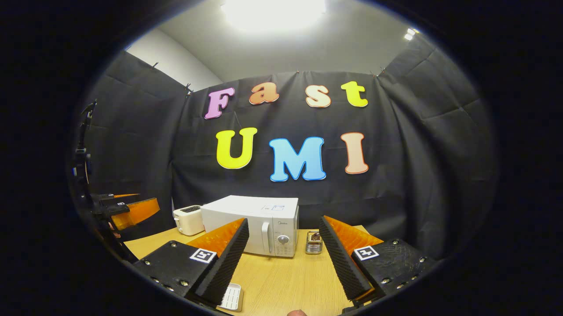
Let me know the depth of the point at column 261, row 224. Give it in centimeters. 46.4 centimeters.
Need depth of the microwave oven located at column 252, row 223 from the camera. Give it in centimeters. 46.8 centimeters.
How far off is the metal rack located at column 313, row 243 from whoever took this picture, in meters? 0.482 meters.
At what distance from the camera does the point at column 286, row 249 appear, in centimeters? 44.4 centimeters.
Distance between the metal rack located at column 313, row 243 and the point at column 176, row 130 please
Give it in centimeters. 145.1 centimeters.
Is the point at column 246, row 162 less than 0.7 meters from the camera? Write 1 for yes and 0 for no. 0
